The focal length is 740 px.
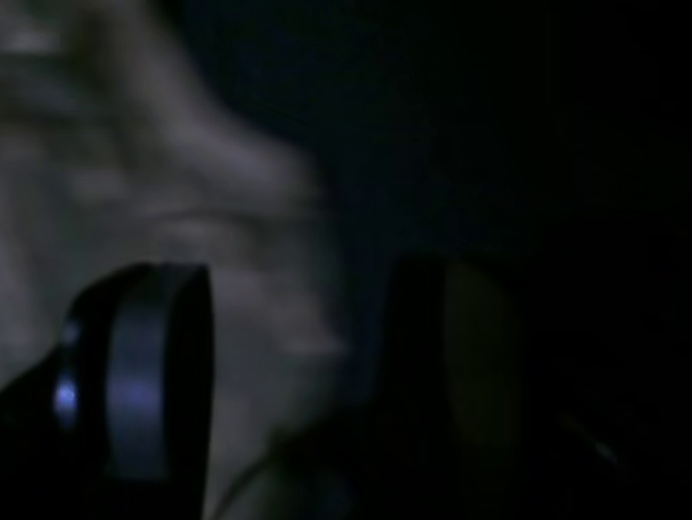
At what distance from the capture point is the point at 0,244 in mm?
274

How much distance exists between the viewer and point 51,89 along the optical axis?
0.954 ft

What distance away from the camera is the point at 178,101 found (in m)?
0.290

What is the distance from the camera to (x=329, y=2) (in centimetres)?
30.5

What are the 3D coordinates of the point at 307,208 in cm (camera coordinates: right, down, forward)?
(-1.5, -1.9, 28.1)

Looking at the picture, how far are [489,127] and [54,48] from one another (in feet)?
0.571

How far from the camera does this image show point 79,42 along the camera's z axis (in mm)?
295

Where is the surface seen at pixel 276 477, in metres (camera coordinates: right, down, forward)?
(-0.022, 0.070, 0.230)

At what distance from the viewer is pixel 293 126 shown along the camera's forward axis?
289mm

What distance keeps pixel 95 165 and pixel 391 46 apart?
0.412ft

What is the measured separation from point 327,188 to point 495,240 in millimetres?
67

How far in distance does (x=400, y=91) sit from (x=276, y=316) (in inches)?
4.07

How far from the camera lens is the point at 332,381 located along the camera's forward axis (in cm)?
24.6

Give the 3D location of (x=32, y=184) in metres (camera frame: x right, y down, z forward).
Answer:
(-0.120, -0.029, 0.281)

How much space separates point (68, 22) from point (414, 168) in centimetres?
14.9

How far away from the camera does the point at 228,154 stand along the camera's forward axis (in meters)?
0.285

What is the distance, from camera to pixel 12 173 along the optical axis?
0.282 m

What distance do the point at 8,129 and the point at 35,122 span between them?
0.011m
